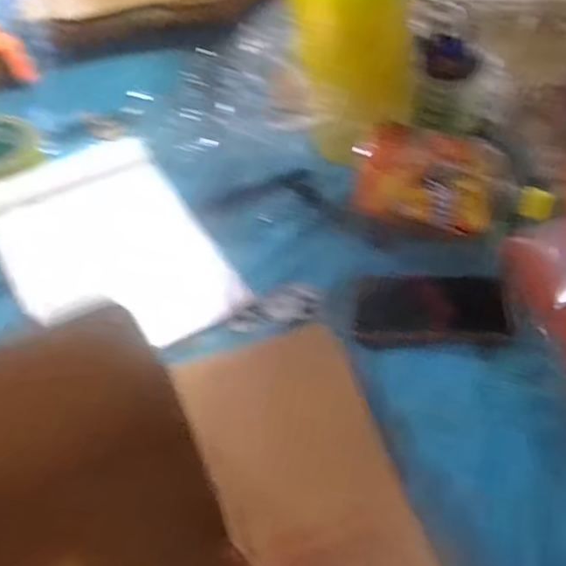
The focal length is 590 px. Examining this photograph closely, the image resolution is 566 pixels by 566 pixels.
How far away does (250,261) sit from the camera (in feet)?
2.055

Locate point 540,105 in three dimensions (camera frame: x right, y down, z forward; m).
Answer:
(0.336, -0.232, 0.738)

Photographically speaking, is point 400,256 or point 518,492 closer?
point 518,492

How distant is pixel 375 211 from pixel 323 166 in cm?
13.9

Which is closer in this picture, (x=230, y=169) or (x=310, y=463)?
(x=310, y=463)

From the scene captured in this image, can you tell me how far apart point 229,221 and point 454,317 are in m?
0.266

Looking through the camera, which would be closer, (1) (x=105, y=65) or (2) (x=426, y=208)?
(2) (x=426, y=208)

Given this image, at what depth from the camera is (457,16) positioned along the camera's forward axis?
65.8 cm

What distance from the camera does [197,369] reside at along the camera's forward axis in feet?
1.735

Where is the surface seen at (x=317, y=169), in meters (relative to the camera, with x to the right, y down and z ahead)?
(0.044, -0.138, 0.716)

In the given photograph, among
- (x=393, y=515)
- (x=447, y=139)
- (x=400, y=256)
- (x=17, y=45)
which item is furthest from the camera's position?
(x=17, y=45)

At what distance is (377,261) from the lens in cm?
63.9

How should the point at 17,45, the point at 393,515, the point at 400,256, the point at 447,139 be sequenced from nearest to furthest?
the point at 393,515
the point at 447,139
the point at 400,256
the point at 17,45

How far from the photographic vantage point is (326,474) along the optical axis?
1.595 ft

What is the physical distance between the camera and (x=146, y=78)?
82.7cm

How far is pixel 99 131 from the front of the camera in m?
0.720

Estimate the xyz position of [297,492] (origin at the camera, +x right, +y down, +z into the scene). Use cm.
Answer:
(1.3, 17.1, 48.1)

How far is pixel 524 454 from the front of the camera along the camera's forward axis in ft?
1.604

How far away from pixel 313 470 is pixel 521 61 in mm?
610

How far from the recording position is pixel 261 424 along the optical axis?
1.667ft

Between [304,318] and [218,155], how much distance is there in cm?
24.5

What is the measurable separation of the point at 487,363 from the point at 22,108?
666 mm

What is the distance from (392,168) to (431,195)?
4.9 centimetres
